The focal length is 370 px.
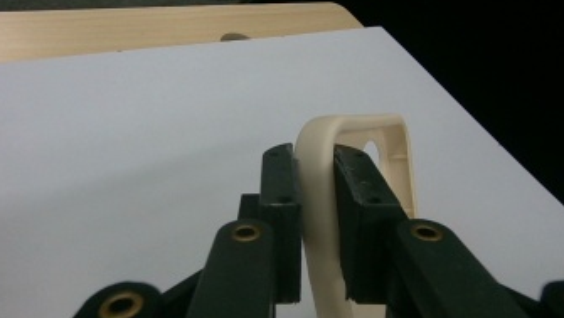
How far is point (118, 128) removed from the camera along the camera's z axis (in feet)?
0.979

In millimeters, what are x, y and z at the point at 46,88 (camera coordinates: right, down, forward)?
(-194, -58, 297)

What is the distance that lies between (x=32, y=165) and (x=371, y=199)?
10.31 inches

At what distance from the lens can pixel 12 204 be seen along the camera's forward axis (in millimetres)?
235

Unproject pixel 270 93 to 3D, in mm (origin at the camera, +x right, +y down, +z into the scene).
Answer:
(-13, -71, 390)

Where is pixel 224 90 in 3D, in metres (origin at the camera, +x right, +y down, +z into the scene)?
(-0.058, -0.070, 0.369)

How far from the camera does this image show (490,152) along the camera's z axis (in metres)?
0.460

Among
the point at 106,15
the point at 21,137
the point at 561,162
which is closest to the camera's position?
the point at 21,137

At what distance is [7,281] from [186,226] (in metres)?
0.107

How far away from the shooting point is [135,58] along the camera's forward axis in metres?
0.354

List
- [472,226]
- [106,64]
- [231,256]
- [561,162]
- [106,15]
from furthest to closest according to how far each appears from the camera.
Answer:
[561,162]
[106,15]
[472,226]
[106,64]
[231,256]

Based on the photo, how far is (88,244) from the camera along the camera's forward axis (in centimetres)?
23.7

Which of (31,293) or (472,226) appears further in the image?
(472,226)

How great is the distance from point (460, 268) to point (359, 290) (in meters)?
0.027

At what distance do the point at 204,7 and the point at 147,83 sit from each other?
0.182 metres

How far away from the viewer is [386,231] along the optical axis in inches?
3.05

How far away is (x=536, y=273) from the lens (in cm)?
35.8

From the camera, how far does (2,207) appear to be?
9.13 inches

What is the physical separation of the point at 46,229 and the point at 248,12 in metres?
0.379

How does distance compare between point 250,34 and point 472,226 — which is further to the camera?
point 250,34

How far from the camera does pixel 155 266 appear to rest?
0.244m

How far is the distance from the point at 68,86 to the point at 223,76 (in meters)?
0.143

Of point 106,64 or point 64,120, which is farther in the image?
point 106,64
